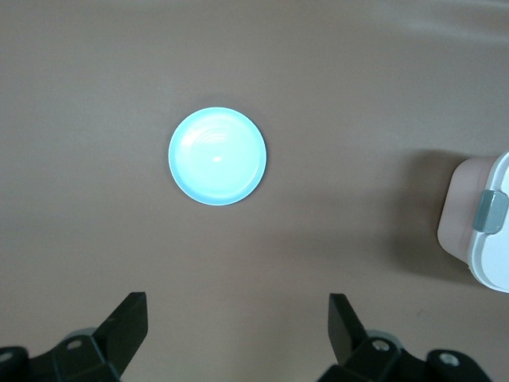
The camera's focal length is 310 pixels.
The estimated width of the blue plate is 0.18 meters.
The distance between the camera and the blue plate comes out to 0.60 meters.
